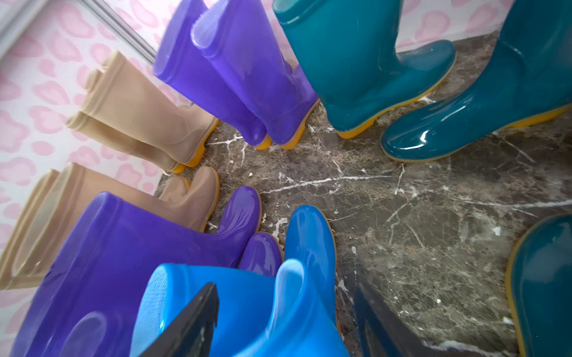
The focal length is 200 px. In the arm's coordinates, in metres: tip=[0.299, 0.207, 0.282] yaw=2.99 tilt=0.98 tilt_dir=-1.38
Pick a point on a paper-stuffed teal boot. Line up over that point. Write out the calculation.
Paper-stuffed teal boot: at (364, 79)
Going straight down, the gripper lands at: (361, 284)
Gap right in the image ≈ 0.058 m
Gap up in the image ≈ 0.268 m
Image right, in the arm's axes = (cos(yaw), sin(yaw)) = (cos(2.99), sin(2.99)) = (-0.989, 0.151)
Image up, in the arm's axes = (-sin(yaw), cos(yaw)) = (-0.151, -0.989)
Move = gap right · image right + gap up · image up = 0.058 · (-0.989, 0.151) + 0.268 · (-0.151, -0.989) = (-0.098, -0.256) m
Goal = tip + move = (0.299, 0.207) + (-0.098, -0.256) = (0.201, -0.049) m
Distance to move = √((-0.098)² + (-0.256)²) = 0.274 m
Lined up before moving (within 0.02 m)? 0.274 ≥ 0.02, so no
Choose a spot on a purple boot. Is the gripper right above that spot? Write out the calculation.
Purple boot: at (231, 32)
Going straight down, the gripper lands at: (361, 284)
Gap right in the image ≈ -0.091 m
Gap up in the image ≈ 0.282 m
Image right, in the arm's axes = (cos(yaw), sin(yaw)) = (cos(2.99), sin(2.99)) = (-0.989, 0.151)
Image up, in the arm's axes = (-sin(yaw), cos(yaw)) = (-0.151, -0.989)
Move = gap right · image right + gap up · image up = -0.091 · (-0.989, 0.151) + 0.282 · (-0.151, -0.989) = (0.047, -0.293) m
Goal = tip + move = (0.299, 0.207) + (0.047, -0.293) = (0.346, -0.086) m
Distance to move = √(0.047² + (-0.293)²) = 0.297 m
Lined up (within 0.02 m)? 0.297 ≥ 0.02, so no
